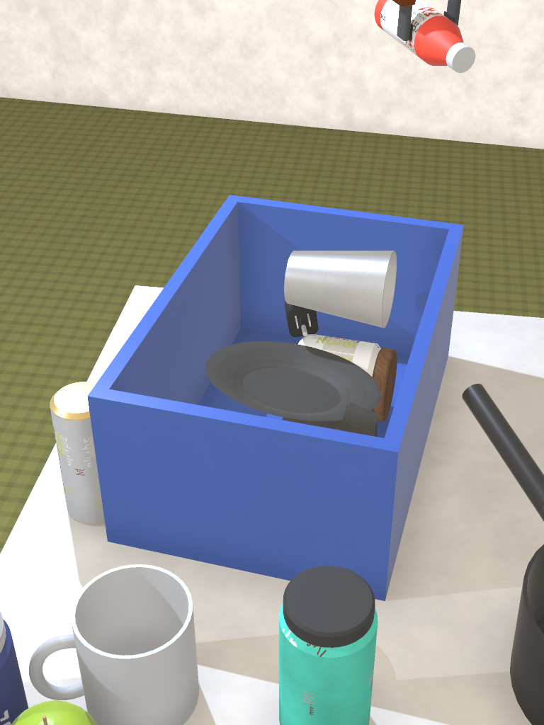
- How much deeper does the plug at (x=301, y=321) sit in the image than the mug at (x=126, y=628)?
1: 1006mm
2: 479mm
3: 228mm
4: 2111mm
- 3
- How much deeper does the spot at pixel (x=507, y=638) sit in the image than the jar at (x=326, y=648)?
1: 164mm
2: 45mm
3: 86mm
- 1
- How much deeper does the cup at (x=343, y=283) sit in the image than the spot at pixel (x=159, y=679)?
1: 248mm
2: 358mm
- 1
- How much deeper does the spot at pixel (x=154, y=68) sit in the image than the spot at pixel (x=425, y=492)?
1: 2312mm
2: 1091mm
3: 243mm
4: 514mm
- 1
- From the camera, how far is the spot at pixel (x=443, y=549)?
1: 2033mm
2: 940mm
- 2
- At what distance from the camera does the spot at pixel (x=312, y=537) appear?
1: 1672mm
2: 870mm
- 2
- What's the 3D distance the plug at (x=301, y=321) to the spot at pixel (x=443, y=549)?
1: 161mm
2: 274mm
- 2
